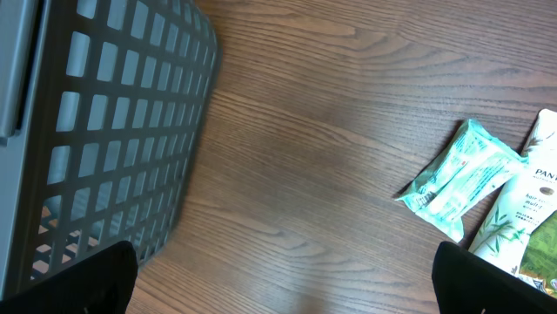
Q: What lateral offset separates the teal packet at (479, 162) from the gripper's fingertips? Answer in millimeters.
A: 216 millimeters right, roughly.
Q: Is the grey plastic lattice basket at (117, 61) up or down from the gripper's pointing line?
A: Shift up.
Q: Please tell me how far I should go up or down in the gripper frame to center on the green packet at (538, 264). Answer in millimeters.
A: It's 165 millimeters down in the gripper's frame.
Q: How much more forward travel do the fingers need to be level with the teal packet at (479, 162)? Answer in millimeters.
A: Still 200 millimeters.
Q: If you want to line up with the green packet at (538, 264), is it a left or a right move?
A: That's right.
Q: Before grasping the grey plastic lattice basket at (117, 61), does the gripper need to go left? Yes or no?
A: Yes
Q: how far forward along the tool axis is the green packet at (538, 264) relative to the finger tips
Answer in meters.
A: 0.152 meters.
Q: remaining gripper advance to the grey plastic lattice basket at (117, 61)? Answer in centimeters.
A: I'd say 13.7 centimeters.
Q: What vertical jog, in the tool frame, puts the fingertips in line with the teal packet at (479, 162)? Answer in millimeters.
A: It's 66 millimeters down.
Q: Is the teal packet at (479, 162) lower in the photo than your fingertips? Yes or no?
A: No.
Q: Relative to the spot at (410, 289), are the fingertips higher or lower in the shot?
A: In the shot, the fingertips appear higher than the spot at (410, 289).
